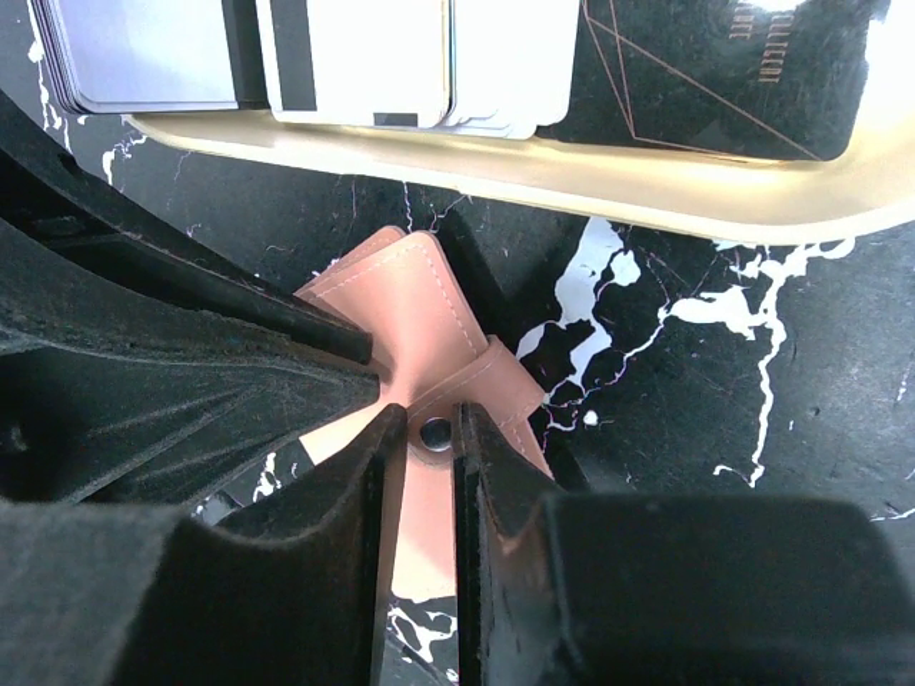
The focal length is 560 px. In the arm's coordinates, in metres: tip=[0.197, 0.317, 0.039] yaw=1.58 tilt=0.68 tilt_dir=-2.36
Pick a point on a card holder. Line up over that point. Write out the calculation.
Card holder: at (395, 286)
Going straight down, the gripper lands at: (431, 408)
Gap right in the picture ~ -0.014 m
Gap up in the picture ~ 0.031 m
Picture right, in the arm's axes = (cos(yaw), sin(yaw)) = (cos(1.58), sin(1.58)) = (-0.009, 1.000)
Picture up, in the arm's axes = (-sin(yaw), cos(yaw)) = (-1.000, -0.009)
Move = gap right * picture right + gap up * picture up = -0.014 * (-0.009, 1.000) + 0.031 * (-1.000, -0.009) = (-0.031, -0.014) m
New position = tip + move = (0.197, 0.317) + (-0.031, -0.014) = (0.166, 0.303) m
Distance to move = sqrt((-0.031)**2 + (-0.014)**2) = 0.034 m
Lined up already (within 0.02 m)? 0.034 >= 0.02, so no
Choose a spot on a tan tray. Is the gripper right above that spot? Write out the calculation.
Tan tray: at (745, 200)
Going straight down, the gripper lands at: (431, 408)
Gap right in the picture ~ 0.066 m
Gap up in the picture ~ 0.061 m
Picture right, in the arm's axes = (cos(yaw), sin(yaw)) = (cos(1.58), sin(1.58)) = (-0.009, 1.000)
Picture up, in the arm's axes = (-sin(yaw), cos(yaw)) = (-1.000, -0.009)
Move = gap right * picture right + gap up * picture up = 0.066 * (-0.009, 1.000) + 0.061 * (-1.000, -0.009) = (-0.062, 0.065) m
New position = tip + move = (0.197, 0.317) + (-0.062, 0.065) = (0.135, 0.382) m
Distance to move = sqrt((-0.062)**2 + 0.065**2) = 0.090 m
Lined up (within 0.02 m)? 0.090 >= 0.02, so no
